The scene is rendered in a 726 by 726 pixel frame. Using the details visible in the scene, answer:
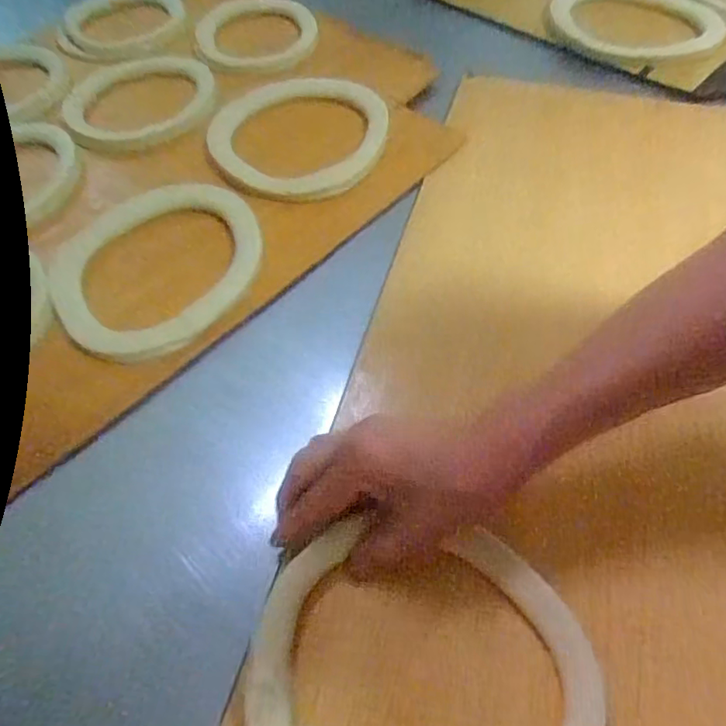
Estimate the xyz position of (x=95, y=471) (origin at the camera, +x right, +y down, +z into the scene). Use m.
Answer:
(-0.184, 0.075, 0.409)

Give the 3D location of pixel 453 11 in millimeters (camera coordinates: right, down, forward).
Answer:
(110, -427, 721)

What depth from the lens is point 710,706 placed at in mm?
328

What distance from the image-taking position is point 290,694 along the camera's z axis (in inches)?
12.32

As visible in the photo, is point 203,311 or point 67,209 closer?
point 203,311

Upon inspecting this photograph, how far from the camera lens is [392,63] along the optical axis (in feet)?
2.390

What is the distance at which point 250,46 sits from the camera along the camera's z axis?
2.477 feet

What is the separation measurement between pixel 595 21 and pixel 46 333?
0.663m

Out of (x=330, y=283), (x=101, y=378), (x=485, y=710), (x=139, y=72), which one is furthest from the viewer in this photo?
(x=139, y=72)

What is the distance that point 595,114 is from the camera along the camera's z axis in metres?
0.613

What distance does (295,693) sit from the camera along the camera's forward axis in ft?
1.028

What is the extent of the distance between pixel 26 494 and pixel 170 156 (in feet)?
1.164

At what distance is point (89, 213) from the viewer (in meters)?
0.545

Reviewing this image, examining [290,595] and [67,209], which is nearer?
[290,595]

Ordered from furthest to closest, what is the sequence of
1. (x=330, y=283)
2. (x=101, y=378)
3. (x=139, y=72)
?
1. (x=139, y=72)
2. (x=330, y=283)
3. (x=101, y=378)

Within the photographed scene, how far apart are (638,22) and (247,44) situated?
46.3cm

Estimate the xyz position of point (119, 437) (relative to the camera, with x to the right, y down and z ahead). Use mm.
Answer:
(-171, 53, 417)

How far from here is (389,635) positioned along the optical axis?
331 mm

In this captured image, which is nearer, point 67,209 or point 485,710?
point 485,710

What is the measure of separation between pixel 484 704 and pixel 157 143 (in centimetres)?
55.7

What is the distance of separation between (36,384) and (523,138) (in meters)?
0.501

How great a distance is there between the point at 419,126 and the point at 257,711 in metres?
0.509

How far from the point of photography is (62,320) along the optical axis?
0.460 meters
